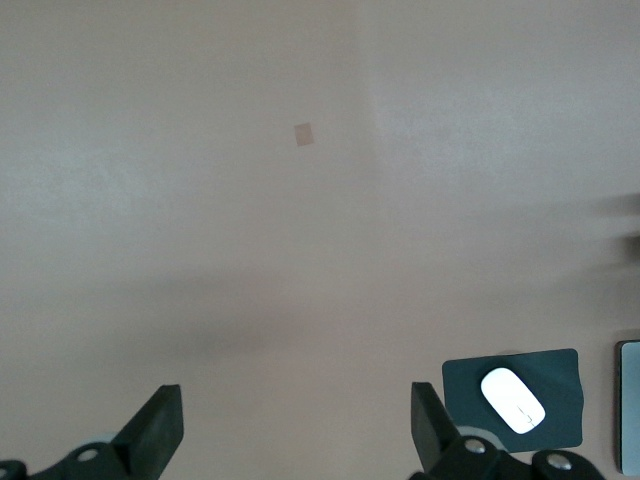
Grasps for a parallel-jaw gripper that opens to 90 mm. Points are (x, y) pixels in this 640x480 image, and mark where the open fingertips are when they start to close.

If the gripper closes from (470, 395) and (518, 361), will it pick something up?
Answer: Yes

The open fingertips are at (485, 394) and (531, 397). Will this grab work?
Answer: No

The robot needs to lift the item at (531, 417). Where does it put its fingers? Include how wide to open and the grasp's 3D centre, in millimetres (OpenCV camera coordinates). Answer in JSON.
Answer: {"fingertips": [[488, 411], [528, 380]], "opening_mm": 77, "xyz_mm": [280, 229, 581]}

